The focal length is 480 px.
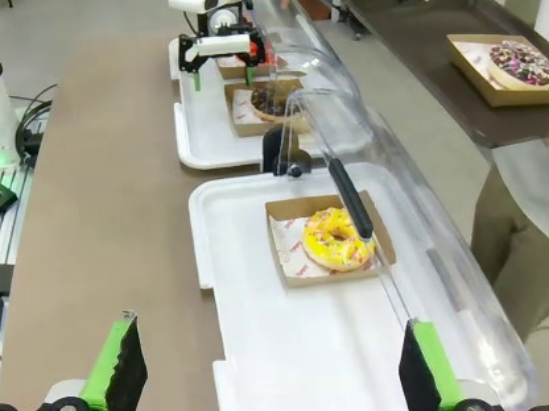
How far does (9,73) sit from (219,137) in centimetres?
252.0

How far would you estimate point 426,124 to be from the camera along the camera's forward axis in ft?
7.796

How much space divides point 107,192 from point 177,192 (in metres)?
0.108

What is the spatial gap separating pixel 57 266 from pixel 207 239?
0.208 m

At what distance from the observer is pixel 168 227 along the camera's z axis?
64.8cm

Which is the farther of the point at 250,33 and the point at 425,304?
the point at 250,33

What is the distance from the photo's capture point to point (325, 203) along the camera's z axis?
2.150 ft

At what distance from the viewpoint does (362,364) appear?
0.505m

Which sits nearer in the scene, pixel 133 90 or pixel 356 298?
pixel 356 298

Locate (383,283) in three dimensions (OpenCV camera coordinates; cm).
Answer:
(13.2, 9.5, 56.7)

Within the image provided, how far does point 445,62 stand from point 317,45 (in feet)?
0.644

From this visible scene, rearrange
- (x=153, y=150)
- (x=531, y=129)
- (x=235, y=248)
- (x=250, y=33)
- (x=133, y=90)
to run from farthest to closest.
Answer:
(x=133, y=90)
(x=153, y=150)
(x=250, y=33)
(x=235, y=248)
(x=531, y=129)

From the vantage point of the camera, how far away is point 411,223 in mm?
631

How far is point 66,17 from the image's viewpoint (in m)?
3.201

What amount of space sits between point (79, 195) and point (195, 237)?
22.1 cm

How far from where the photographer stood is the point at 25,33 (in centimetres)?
303.0

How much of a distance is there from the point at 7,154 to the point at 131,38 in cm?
40.2

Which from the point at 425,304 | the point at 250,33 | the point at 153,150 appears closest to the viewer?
the point at 425,304

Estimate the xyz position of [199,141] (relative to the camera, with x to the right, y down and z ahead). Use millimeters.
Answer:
(-122, -105, 776)

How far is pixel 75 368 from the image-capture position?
0.490 meters

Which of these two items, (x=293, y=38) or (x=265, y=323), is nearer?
(x=265, y=323)

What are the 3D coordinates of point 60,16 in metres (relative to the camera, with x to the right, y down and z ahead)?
(-1.630, -1.452, 3.223)

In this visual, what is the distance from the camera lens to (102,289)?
570mm
